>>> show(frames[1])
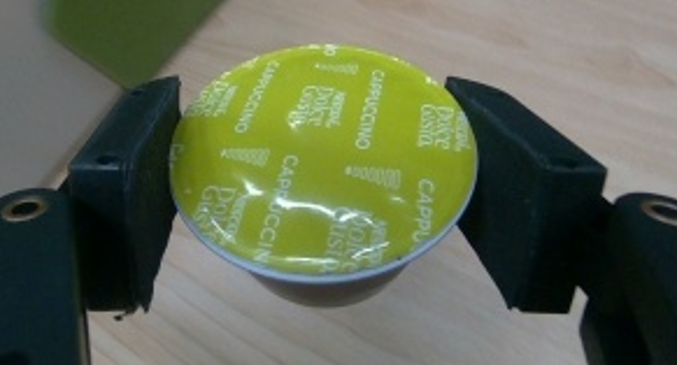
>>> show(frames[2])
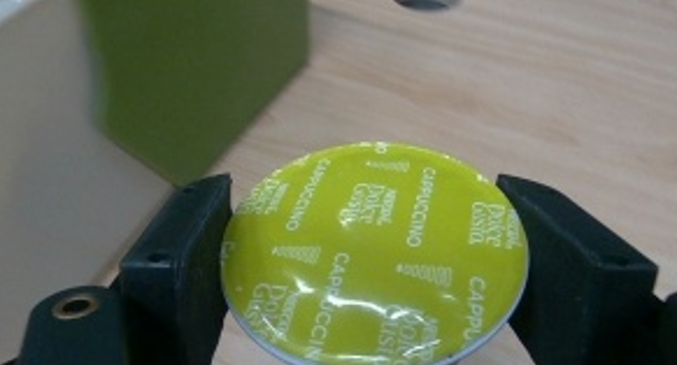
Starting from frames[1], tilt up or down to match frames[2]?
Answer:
up
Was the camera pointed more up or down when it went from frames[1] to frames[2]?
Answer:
up
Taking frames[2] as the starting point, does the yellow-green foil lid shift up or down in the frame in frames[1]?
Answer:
up
